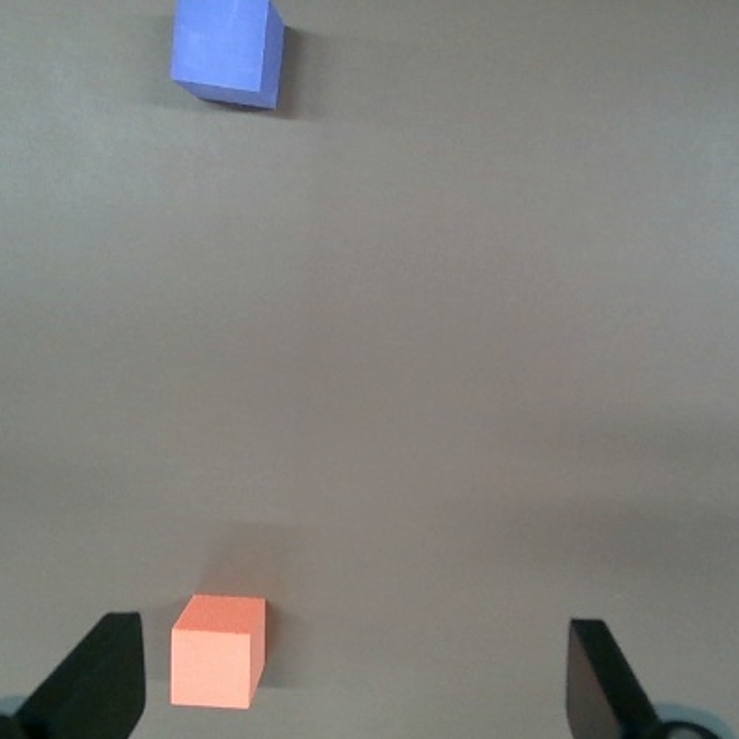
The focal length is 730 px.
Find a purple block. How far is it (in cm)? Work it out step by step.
Position in the image: (226, 45)
Edges: (173, 41), (282, 53)
Size in pixels = sqrt((282 - 173)^2 + (53 - 41)^2) = 110 px
Physical size ≈ 7.4 cm
Distance from the camera = focal length * physical size / size in pixels = 730 * 7.4 / 110 = 49.1 cm
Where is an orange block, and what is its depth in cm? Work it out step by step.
Position in the image: (219, 652)
Edges: (215, 708), (220, 596)
Size in pixels = sqrt((220 - 215)^2 + (708 - 596)^2) = 112 px
Physical size ≈ 8.4 cm
Distance from the camera = focal length * physical size / size in pixels = 730 * 8.4 / 112 = 54.8 cm
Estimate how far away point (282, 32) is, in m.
0.522
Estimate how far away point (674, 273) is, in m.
0.560
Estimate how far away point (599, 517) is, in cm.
59.3
